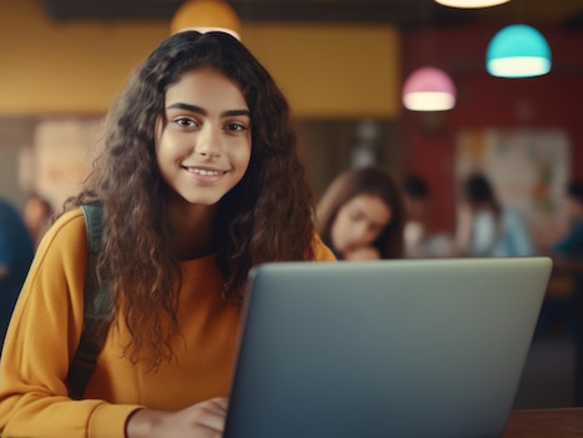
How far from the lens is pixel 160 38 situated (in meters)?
8.77

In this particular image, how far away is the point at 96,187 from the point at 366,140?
7554mm

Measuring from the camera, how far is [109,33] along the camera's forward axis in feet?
28.5

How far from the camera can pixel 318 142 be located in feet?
29.1

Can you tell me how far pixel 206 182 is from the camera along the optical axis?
4.54 feet

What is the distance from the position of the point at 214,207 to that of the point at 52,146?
7.30 meters

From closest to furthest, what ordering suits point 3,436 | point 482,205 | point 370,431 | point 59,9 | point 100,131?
point 370,431, point 3,436, point 100,131, point 482,205, point 59,9

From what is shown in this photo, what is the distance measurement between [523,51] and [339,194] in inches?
98.8

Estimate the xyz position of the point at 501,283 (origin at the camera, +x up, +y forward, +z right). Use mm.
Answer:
(-79, 1116, 255)

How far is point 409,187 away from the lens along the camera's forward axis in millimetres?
7259

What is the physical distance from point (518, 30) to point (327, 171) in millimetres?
3720

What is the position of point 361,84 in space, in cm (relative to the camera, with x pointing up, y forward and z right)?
(131, 895, 69)

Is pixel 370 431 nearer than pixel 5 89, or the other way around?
pixel 370 431

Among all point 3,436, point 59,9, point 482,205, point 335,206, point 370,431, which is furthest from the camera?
point 59,9

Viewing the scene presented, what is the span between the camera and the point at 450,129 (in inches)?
360

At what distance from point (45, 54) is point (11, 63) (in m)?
0.32

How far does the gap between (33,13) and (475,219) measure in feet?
15.5

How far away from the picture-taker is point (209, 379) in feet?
4.65

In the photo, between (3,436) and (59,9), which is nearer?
(3,436)

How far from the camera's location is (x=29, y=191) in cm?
840

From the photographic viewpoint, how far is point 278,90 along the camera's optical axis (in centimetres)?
154

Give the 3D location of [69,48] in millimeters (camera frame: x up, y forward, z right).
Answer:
(1608, 8646, -2095)
